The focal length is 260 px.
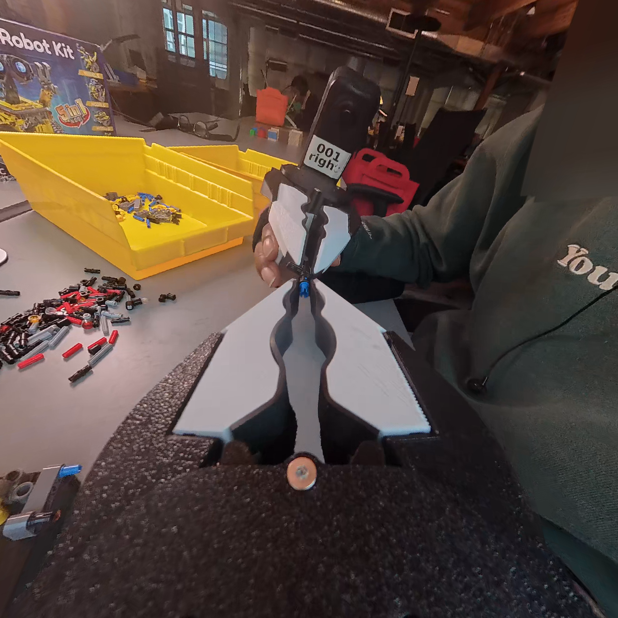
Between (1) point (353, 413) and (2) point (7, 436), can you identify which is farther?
(2) point (7, 436)

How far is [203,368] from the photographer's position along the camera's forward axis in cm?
8.1

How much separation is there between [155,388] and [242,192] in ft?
1.363

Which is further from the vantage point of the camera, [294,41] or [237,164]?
[294,41]

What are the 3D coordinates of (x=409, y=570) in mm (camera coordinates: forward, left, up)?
(41, -16, -41)

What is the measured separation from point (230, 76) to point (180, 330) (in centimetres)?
551.8

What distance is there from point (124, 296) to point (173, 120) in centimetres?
84.1

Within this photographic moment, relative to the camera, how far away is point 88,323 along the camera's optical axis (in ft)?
0.833

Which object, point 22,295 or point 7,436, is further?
point 22,295

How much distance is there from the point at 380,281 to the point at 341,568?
394mm

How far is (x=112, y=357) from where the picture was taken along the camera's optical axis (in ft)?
0.778

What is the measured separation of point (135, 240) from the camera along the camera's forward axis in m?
0.384

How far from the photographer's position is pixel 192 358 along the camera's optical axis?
8.4cm

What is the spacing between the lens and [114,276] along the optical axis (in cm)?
32.5

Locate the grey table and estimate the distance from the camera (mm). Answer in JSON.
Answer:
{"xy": [100, 401], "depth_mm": 205}

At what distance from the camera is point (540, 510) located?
15.2 centimetres

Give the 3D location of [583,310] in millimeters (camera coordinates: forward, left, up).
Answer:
(171, -181, -1)

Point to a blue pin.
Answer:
[303, 289]

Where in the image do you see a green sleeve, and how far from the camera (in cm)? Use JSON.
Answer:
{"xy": [435, 240], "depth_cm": 38.4}

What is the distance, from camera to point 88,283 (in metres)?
0.300
